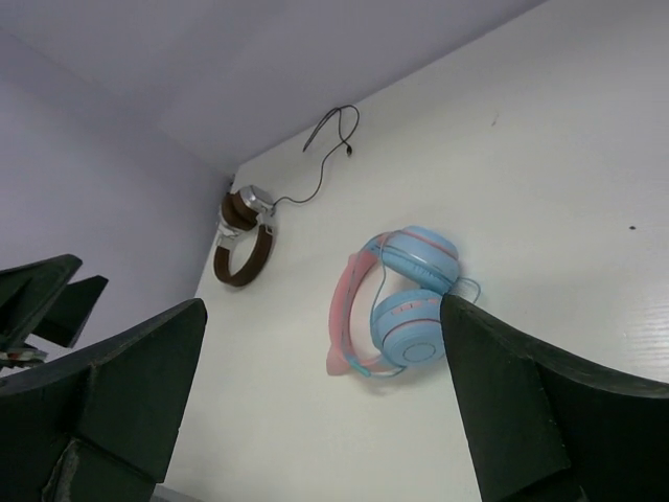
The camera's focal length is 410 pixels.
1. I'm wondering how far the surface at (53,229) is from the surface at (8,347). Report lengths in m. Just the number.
0.555
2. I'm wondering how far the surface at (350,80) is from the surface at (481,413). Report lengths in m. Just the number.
0.738
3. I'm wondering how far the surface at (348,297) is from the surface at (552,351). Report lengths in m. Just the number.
0.466
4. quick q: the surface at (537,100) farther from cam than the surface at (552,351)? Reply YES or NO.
YES
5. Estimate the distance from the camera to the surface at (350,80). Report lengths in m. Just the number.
0.754
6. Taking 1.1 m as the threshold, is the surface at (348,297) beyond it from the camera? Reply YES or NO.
NO
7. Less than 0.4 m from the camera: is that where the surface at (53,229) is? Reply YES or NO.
NO
